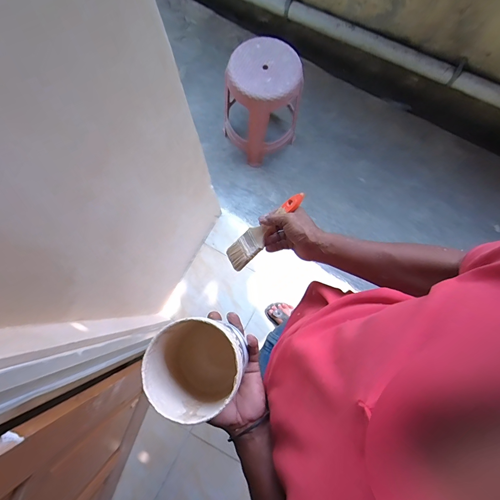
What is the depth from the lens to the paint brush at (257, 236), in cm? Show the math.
Opposite edges: (230, 263), (303, 193)
True span across the view ≈ 20.6 cm
Apparent span = sqrt((303 - 230)^2 + (263 - 193)^2) = 101 px
Focal length ≈ 290 px
Depth = focal length * true span / apparent span = 290 * 20.6 / 101 = 59.1 cm
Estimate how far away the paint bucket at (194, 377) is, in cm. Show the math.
Opposite edges: (194, 317), (194, 424)
True span across the view ≈ 13.8 cm
Apparent span = 424 - 317 = 107 px
Depth = focal length * true span / apparent span = 290 * 13.8 / 107 = 37.4 cm
